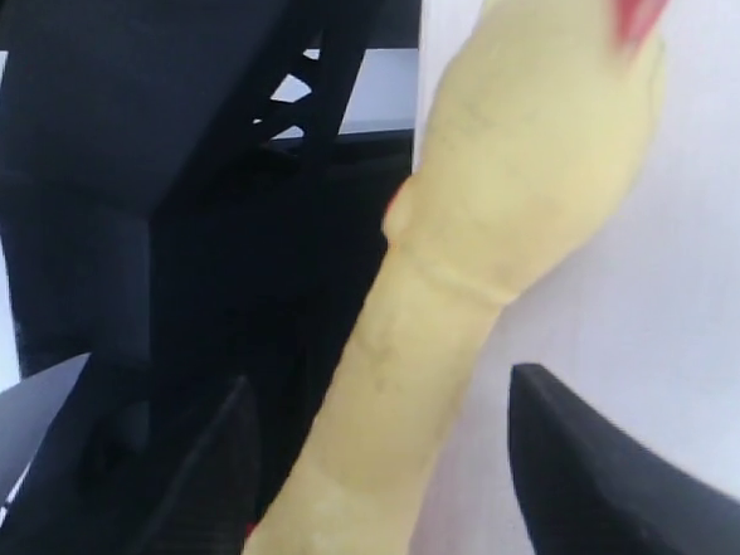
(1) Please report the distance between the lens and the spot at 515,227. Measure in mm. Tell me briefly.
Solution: Maybe 109 mm.
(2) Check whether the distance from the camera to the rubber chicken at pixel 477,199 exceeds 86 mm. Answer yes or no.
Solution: yes
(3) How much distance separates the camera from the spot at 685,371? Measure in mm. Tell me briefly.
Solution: Around 138 mm.
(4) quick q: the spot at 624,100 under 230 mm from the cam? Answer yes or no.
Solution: yes
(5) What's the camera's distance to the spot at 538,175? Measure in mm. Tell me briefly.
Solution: I'd say 105 mm.
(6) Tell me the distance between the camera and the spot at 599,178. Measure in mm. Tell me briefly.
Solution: 104 mm.
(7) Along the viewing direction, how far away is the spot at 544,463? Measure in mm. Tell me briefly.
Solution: About 83 mm from the camera.
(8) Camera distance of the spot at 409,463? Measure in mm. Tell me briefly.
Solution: Around 127 mm.
